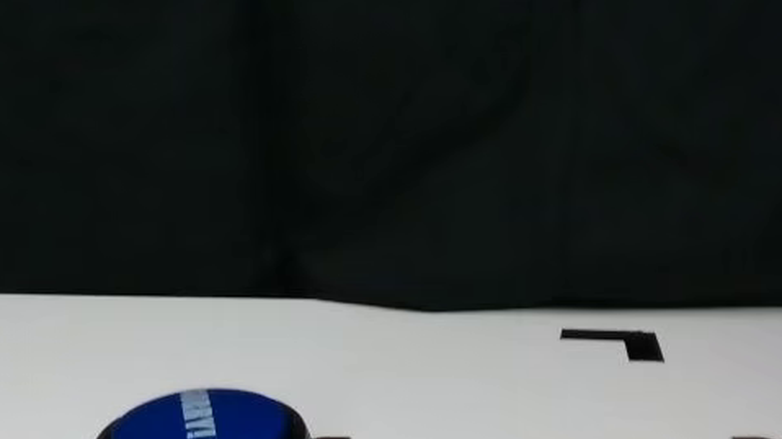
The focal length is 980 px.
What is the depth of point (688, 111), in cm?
49.4
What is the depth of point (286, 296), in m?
0.623
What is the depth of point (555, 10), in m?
0.494
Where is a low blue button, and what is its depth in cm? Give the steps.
Location: (195, 438)
Edges: (110, 436), (286, 436)
Apparent size = 286 - 110 = 176 px
Actual size ~ 6.4 cm
Distance from the camera = focal length * actual size / apparent size = 980 * 6.4 / 176 = 35.6 cm
